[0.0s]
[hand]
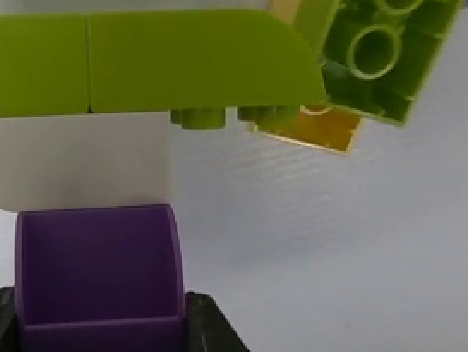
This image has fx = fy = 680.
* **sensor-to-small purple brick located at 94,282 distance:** 13.4 cm
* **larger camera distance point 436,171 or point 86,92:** point 436,171
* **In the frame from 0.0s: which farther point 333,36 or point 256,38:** point 333,36
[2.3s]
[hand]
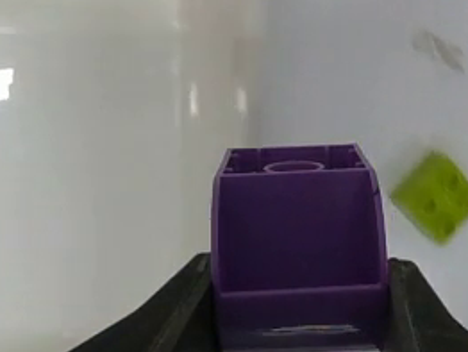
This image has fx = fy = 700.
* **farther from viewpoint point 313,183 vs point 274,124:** point 274,124
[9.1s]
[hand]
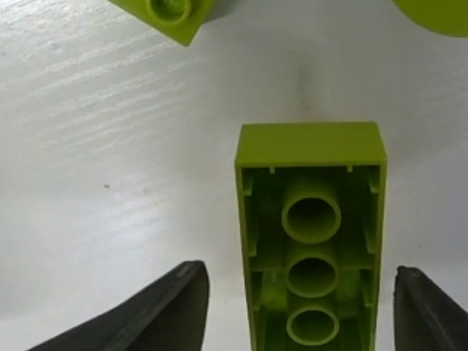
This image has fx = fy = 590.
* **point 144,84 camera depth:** 16.1 cm
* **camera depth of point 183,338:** 12.8 cm
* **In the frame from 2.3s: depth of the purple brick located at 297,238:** 13.8 cm
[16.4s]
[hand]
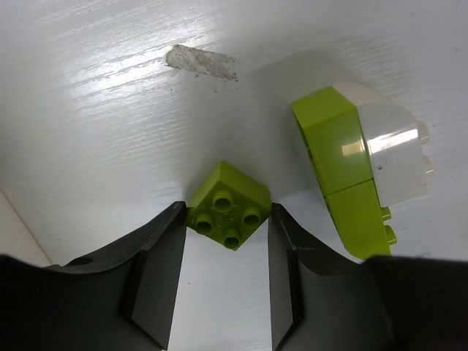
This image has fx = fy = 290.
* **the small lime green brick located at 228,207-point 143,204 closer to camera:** the small lime green brick located at 228,207
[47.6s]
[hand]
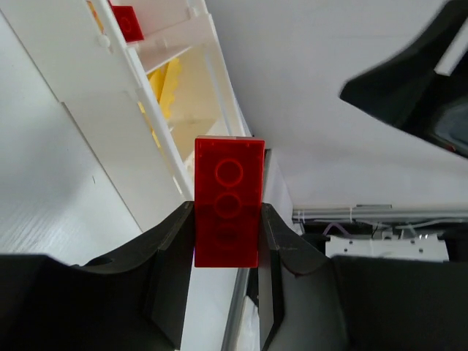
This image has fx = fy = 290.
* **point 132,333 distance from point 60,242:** 18.9 cm
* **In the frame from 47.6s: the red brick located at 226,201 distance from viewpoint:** 13.4 cm
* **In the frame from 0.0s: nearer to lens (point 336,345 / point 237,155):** point 237,155
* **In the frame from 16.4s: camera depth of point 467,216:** 15.8 cm
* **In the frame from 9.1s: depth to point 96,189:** 17.8 cm
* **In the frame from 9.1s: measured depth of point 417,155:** 16.4 cm
